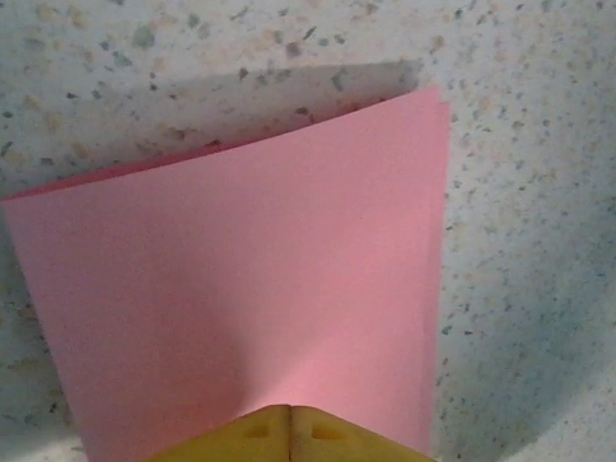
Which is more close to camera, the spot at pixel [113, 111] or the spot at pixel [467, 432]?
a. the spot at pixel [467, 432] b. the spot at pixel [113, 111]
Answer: b.
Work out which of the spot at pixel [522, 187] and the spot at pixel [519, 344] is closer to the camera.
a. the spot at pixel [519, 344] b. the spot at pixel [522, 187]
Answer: b.
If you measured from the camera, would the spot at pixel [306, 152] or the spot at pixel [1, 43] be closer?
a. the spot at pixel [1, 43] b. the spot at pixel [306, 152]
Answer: a.
